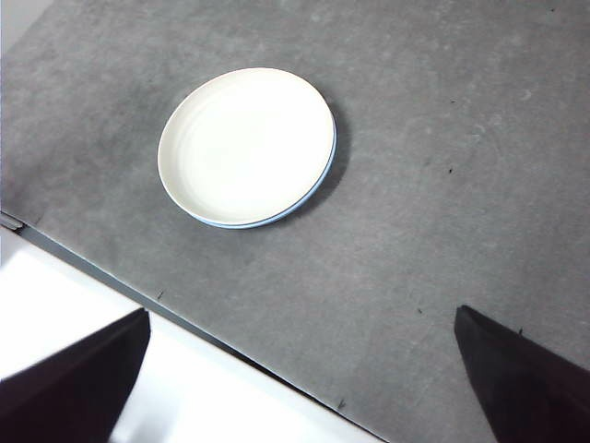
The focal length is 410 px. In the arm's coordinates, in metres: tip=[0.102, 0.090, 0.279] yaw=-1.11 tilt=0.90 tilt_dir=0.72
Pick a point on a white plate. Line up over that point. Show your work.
White plate: at (246, 149)
Going straight down, the gripper lands at: (397, 400)
Error right in the image ≈ -0.146 m
Error up in the image ≈ 0.272 m
Image right, in the arm's axes = (cos(yaw), sin(yaw)) = (cos(-1.11), sin(-1.11)) = (0.445, -0.896)
Image up, in the arm's axes = (-sin(yaw), cos(yaw)) = (0.896, 0.445)
Move = error right × image right + error up × image up = -0.146 × (0.445, -0.896) + 0.272 × (0.896, 0.445) = (0.179, 0.252) m
Goal = tip + move = (0.102, 0.090) + (0.179, 0.252) = (0.281, 0.342) m
Distance to move = √(0.179² + 0.252²) = 0.309 m
Lined up to begin with (within 0.02 m)? 0.309 ≥ 0.02, so no
